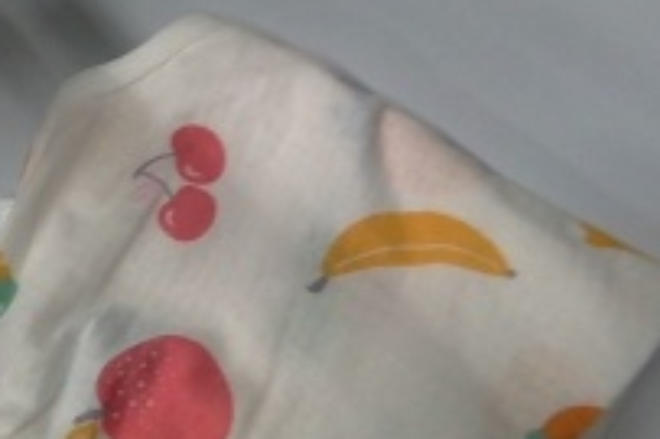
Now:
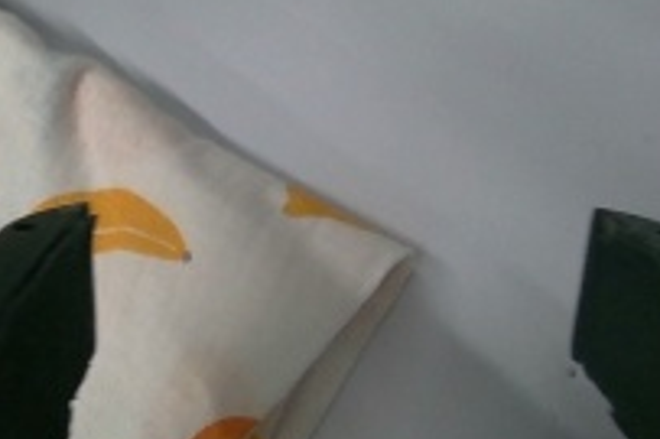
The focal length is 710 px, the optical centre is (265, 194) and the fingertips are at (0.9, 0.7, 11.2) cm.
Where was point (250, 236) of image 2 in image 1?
[569, 261]
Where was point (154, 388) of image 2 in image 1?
[491, 380]
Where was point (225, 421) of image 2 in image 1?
[575, 408]
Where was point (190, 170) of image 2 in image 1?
[504, 201]
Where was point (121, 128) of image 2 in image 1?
[434, 161]
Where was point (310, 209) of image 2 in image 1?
[608, 242]
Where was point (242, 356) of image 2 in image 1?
[578, 358]
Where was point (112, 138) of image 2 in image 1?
[424, 169]
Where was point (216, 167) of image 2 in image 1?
[521, 200]
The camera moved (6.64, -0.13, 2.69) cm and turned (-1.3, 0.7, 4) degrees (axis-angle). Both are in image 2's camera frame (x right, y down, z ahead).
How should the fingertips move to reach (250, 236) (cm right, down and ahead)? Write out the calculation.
Match in image 1: (569, 261)
Lens distortion: small
Corrected for the turn = (569, 261) rotated by (1.3, -0.7, -4) degrees = (562, 224)
Shift in x = 562 - 250 = 312 px
Pixels from centre = 562 - 265 = 297 px
Depth = (focal length * move right - pixels from centre * move ahead) / shift = (710 * 6.64 - 297 * 2.69) / 312 = (4714.4 - 798.93) / 312 = 3915.47 / 312 = 12.5 cm
Right of the camera = (x - centre x) * depth / focal length = (250 - 265) * 12.5 / 710 = -0.3 cm
Down from the camera = (y - centre y) * depth / focal length = (236 - 194) * 12.5 / 710 = 0.7 cm
From the fingertips = (right, down, depth) - fingertips = (-0.3, 0.7, 12.5) - (0.9, 0.7, 11.2) = (-1.2, 0.0, 1.3) cm
Between the fingers? maybe
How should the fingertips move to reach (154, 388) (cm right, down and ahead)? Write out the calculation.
Match in image 1: (491, 380)
Lens distortion: small
Corrected for the turn = (491, 380) rotated by (1.3, -0.7, -4) degrees = (492, 346)
Shift in x = 492 - 154 = 338 px
Pixels from centre = 492 - 265 = 227 px
Depth = (focal length * move right - pixels from centre * move ahead) / shift = (710 * 6.64 - 227 * 2.69) / 338 = (4714.4 - 610.63) / 338 = 4103.77 / 338 = 12.1 cm
Right of the camera = (x - centre x) * depth / focal length = (154 - 265) * 12.1 / 710 = -1.9 cm
Down from the camera = (y - centre y) * depth / focal length = (388 - 194) * 12.1 / 710 = 3.3 cm
From the fingertips = (right, down, depth) - fingertips = (-1.9, 3.3, 12.1) - (0.9, 0.7, 11.2) = (-2.8, 2.6, 0.9) cm
Between the fingers? no
